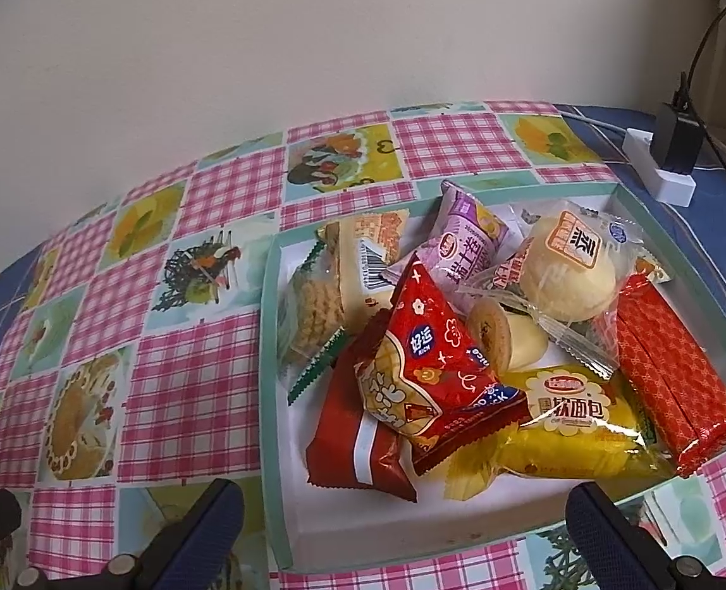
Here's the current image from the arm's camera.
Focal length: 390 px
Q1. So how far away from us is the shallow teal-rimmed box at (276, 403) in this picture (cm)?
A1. 20.5 centimetres.

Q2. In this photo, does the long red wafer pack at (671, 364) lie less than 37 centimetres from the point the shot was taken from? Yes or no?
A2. yes

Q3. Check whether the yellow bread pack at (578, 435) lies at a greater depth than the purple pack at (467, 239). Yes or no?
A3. no

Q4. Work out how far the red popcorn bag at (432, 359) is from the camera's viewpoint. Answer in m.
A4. The camera is 0.153 metres from the red popcorn bag at (432, 359).

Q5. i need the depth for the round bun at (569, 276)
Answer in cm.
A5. About 15.9 centimetres.

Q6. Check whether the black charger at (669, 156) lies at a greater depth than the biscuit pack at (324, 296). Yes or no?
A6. yes

